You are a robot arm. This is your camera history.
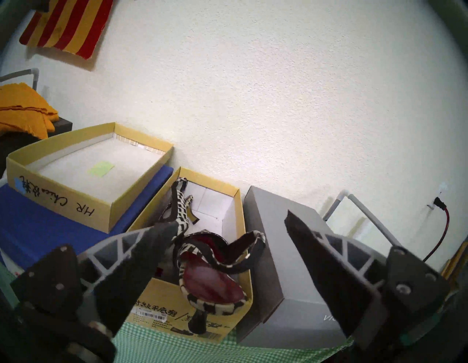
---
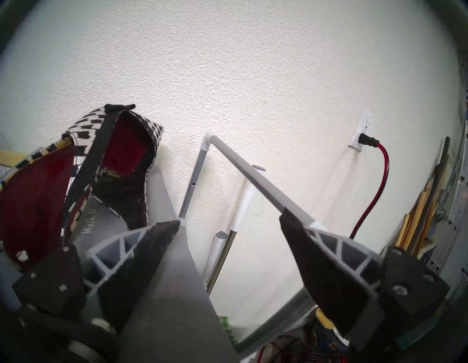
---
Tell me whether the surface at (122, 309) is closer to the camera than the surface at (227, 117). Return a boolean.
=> True
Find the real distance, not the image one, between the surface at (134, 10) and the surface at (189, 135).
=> 23.3cm
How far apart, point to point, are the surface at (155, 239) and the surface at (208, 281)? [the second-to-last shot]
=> About 8.0cm, straight-line.
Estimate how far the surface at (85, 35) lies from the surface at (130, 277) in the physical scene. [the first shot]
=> It comes to 53.0cm.
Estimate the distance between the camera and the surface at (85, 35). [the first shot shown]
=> 30.5cm from the camera.
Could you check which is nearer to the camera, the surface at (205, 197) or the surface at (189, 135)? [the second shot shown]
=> The surface at (189, 135) sits closer.
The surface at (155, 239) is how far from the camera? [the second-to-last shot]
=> It's roughly 8.7cm from the lens.
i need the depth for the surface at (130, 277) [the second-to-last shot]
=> About 6.5cm.
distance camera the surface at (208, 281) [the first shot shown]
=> Close to 14.1cm.
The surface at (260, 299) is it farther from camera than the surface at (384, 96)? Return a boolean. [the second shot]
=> True
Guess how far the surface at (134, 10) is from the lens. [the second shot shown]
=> Estimated at 22.7cm.
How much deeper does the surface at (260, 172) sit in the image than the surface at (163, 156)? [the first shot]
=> 11.0cm farther.
